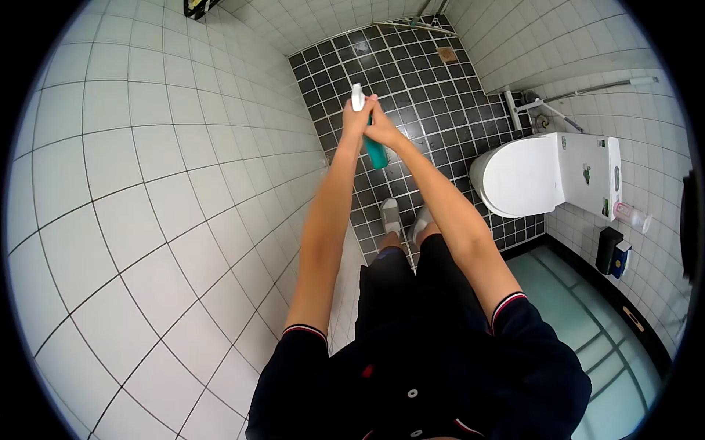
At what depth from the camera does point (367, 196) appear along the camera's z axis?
1349 millimetres

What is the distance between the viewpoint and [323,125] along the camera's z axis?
1.279 m

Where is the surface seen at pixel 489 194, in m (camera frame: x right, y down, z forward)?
(0.584, -0.145, 0.835)

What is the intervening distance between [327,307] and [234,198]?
30.2 centimetres

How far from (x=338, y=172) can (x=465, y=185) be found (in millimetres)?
1119

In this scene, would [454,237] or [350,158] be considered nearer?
[454,237]

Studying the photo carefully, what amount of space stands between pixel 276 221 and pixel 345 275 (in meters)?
0.493

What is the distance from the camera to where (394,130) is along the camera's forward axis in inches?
17.05

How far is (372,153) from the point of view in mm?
565

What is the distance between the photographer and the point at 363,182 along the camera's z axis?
52.08 inches

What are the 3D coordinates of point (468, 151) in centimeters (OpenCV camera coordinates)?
(69.0, -45.5, 117.2)

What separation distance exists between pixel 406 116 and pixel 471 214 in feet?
3.352

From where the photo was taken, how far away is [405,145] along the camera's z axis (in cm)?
41.1

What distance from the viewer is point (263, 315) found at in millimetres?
415

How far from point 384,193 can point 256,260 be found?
3.258 feet

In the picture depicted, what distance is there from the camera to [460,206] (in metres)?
0.331

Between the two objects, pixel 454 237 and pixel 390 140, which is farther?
pixel 390 140

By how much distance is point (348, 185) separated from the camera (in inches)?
16.65

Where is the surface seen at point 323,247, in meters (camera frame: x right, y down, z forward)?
(-0.049, 0.032, 0.371)

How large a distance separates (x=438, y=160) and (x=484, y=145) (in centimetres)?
32.4
